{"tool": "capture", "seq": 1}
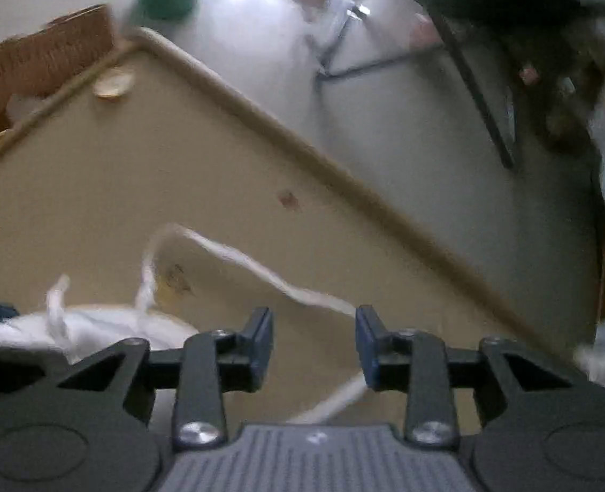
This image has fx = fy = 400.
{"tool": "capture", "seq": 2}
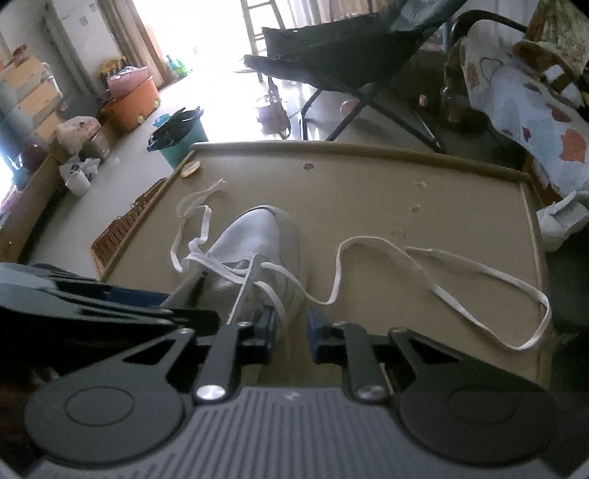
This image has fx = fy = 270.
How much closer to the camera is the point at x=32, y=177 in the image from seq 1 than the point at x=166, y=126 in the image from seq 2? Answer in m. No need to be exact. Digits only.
0.75
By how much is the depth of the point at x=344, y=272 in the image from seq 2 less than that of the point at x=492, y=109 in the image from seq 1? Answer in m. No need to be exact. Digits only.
0.77
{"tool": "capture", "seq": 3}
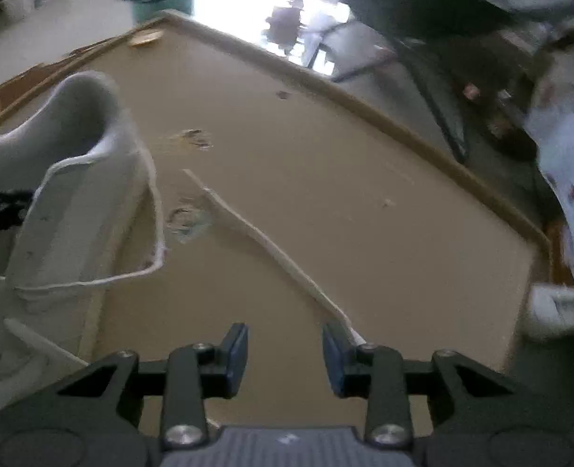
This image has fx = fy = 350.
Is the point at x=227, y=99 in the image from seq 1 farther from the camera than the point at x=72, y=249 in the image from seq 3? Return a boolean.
true
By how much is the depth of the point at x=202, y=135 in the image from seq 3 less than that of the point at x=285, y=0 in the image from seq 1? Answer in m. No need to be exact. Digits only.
0.79
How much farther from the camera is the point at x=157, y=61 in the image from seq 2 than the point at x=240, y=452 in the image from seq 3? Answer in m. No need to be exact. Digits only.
2.22
